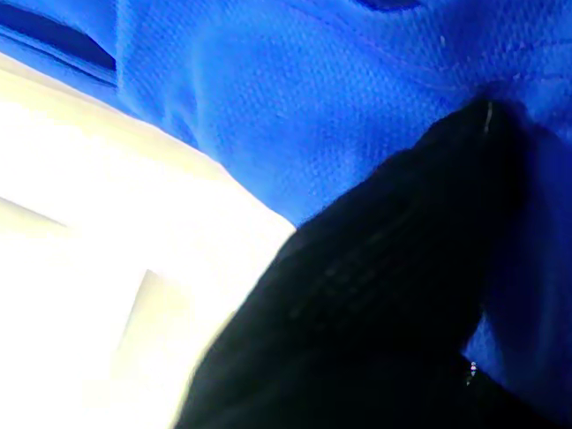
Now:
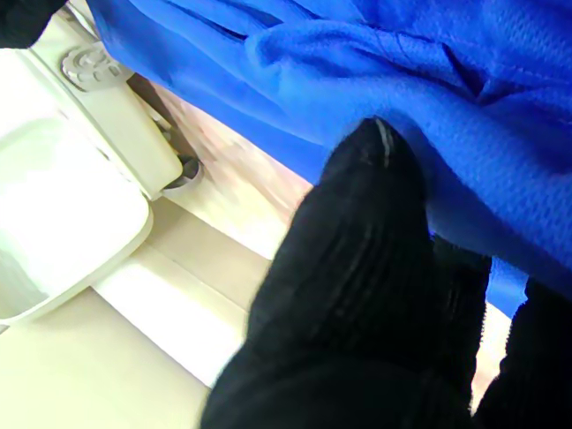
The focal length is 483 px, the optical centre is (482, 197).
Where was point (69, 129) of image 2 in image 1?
out of view
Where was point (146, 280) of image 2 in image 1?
out of view
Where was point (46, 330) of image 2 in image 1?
out of view
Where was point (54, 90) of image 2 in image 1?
out of view
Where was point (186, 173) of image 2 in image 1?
out of view
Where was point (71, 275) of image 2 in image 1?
out of view
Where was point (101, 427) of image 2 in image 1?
out of view
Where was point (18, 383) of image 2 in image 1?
out of view
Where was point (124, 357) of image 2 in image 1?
out of view
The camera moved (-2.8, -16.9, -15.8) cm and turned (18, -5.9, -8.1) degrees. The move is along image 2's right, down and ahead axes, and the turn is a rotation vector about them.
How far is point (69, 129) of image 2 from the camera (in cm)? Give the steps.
Match in image 1: out of view, so can't triangulate
Depth by eye ~ 66.0 cm
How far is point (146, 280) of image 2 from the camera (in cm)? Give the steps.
Match in image 1: out of view, so can't triangulate
Depth by eye ~ 59.0 cm
